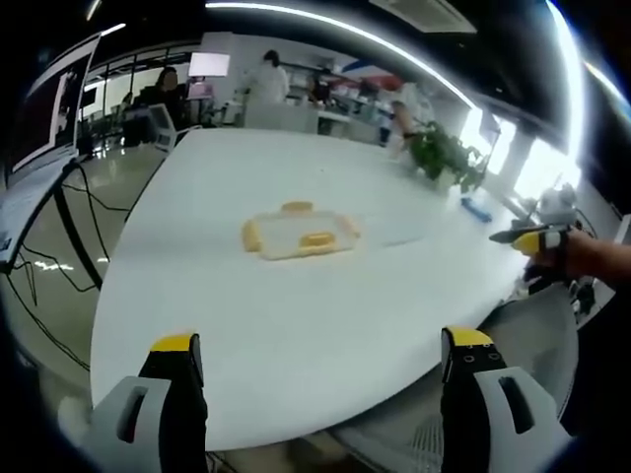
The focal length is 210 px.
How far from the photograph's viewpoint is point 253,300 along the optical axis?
0.791 feet

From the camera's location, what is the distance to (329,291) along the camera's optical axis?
0.924ft

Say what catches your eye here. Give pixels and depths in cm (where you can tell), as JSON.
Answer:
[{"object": "table", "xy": [296, 335], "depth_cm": 21.8}, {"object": "box", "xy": [299, 235]}]

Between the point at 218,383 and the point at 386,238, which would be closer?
the point at 218,383

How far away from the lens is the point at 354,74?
13.357ft

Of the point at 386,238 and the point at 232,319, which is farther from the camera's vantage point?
the point at 386,238

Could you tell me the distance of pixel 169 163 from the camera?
19.11 inches

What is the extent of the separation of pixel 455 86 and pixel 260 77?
461.3 cm

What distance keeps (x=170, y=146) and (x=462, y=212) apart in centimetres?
235.8

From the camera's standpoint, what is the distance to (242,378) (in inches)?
6.38

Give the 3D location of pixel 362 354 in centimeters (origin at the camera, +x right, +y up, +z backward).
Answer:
(4.8, -13.8, -21.4)

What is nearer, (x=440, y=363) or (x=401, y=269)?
(x=440, y=363)

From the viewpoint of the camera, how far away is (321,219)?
40.2 cm

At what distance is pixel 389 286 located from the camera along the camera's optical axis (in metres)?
0.31

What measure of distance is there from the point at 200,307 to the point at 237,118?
3.02 meters

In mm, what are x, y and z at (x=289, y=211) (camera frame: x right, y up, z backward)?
(-59, 46, -381)

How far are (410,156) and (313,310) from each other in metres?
0.96

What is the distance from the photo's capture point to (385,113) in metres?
4.25
